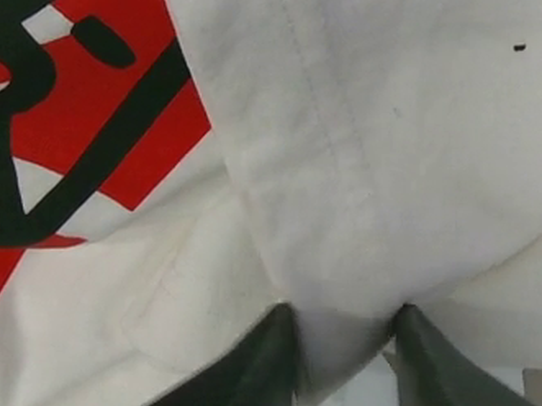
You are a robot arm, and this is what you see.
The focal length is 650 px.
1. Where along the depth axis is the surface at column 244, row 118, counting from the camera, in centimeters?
The depth is 12.7 centimeters.
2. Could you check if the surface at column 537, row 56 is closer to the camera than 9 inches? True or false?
true
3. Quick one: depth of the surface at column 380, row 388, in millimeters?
185 millimeters or so.
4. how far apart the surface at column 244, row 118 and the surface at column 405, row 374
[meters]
Roughly 0.058 meters.
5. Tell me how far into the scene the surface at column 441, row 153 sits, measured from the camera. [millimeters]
Looks like 129 millimeters.
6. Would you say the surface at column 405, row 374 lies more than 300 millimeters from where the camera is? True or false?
false
